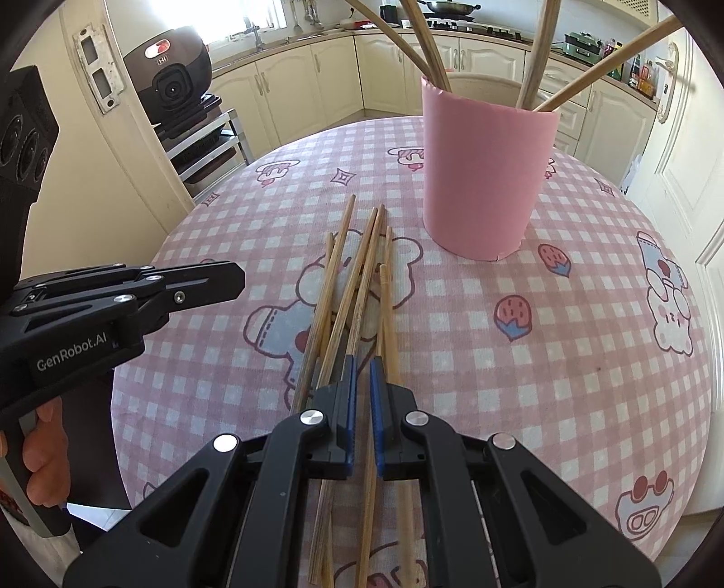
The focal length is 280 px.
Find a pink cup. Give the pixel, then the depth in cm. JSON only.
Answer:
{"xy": [484, 172], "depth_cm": 12.3}

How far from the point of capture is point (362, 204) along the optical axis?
222mm

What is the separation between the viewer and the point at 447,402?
0.429 ft

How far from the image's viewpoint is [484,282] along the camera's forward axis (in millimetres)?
168

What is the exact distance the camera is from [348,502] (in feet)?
0.355

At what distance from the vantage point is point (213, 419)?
5.43 inches

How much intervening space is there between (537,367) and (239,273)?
0.168 meters

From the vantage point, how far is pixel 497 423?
0.120m

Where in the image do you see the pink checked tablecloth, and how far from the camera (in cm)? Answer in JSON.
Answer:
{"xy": [543, 385], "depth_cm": 12.5}

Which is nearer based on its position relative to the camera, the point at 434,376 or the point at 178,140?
the point at 434,376

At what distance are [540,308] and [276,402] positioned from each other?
168mm

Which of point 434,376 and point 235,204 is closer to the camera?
point 434,376

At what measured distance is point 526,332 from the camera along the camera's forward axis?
0.144 metres

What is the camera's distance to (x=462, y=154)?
4.80 inches

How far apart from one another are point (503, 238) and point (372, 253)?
8.8 cm

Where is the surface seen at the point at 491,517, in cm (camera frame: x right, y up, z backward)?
(3.4, -5.9, -5.0)

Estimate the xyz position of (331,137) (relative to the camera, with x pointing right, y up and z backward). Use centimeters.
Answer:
(-3.6, 19.5, -30.8)

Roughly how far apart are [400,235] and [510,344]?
107 mm

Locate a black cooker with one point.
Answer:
[174,77]

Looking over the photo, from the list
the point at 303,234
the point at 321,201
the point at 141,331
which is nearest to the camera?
the point at 141,331
